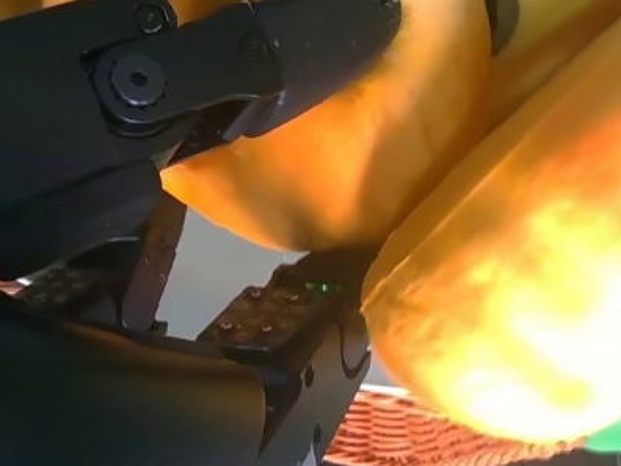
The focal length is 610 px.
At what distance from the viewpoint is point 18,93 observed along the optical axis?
7.0cm

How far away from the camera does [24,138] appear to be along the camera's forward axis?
70 millimetres

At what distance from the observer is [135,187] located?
79 mm

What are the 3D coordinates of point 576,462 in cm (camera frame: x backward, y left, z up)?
(-91.8, -39.2, -33.9)

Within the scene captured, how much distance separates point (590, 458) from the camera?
3.033 feet

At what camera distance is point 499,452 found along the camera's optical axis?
0.309m

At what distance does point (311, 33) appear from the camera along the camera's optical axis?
0.093 metres

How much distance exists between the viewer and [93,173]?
0.074m

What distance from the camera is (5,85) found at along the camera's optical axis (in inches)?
2.74

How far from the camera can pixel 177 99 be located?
8.0 centimetres
